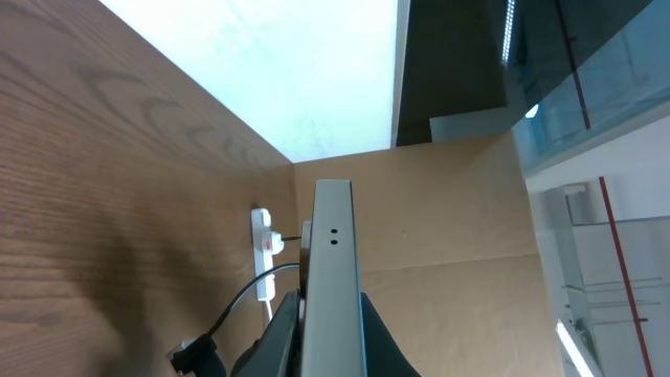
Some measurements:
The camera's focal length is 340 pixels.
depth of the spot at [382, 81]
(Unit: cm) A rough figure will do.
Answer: It's 69 cm away.
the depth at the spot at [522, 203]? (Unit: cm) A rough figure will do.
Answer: About 110 cm.
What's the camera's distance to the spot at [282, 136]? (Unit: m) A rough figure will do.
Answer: Around 0.96 m.
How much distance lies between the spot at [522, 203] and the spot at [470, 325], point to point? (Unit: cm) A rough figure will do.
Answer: Roughly 42 cm in a straight line.
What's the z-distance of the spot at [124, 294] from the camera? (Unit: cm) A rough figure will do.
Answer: Around 38 cm.
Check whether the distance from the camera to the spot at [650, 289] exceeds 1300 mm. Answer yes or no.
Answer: yes
